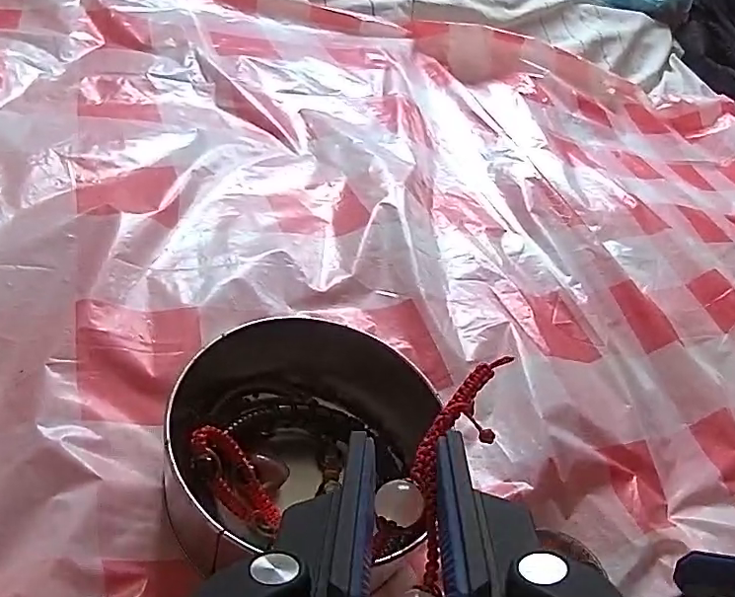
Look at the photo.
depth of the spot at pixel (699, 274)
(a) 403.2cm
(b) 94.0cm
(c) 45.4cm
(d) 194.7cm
c
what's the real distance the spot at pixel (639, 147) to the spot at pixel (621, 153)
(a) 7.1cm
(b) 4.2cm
a
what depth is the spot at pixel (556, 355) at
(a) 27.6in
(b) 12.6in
b
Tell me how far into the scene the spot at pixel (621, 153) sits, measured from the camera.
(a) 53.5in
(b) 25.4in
b
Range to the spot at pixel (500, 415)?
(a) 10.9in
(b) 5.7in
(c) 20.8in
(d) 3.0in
a
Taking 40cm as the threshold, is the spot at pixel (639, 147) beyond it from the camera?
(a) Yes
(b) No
a
